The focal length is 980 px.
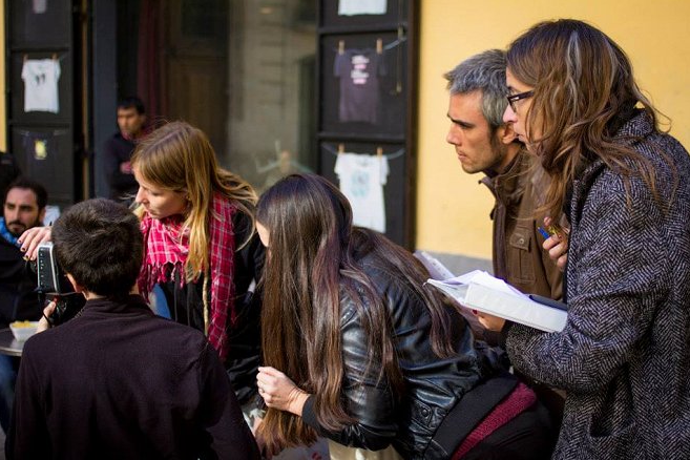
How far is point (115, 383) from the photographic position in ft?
7.80

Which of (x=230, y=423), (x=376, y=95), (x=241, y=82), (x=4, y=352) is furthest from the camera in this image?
(x=241, y=82)

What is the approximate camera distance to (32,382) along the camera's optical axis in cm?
238

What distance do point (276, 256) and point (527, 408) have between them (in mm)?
807

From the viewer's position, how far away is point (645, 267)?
201cm

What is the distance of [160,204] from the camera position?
144 inches

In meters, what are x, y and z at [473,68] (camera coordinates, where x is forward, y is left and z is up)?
(3.41, -0.45, 0.56)

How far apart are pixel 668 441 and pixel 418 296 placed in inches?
34.8

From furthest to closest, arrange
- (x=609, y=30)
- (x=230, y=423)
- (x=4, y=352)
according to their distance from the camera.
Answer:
1. (x=609, y=30)
2. (x=4, y=352)
3. (x=230, y=423)

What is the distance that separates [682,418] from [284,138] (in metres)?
5.67

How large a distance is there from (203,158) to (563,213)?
67.9 inches

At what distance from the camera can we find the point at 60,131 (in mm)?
8169

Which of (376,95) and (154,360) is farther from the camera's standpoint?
(376,95)

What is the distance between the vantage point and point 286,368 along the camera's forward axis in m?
2.84

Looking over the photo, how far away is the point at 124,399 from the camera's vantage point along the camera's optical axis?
7.83 feet

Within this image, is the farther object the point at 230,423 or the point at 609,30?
the point at 609,30

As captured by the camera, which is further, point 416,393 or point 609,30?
point 609,30

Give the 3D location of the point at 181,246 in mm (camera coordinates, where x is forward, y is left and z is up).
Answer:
(3671, 615, -61)

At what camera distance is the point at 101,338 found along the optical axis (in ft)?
7.84

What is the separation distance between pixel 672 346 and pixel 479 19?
4.08 meters

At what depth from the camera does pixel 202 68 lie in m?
8.05

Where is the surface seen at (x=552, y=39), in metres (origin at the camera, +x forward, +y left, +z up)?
(2.17, -0.46, 0.42)

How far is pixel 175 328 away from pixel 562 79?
111 cm
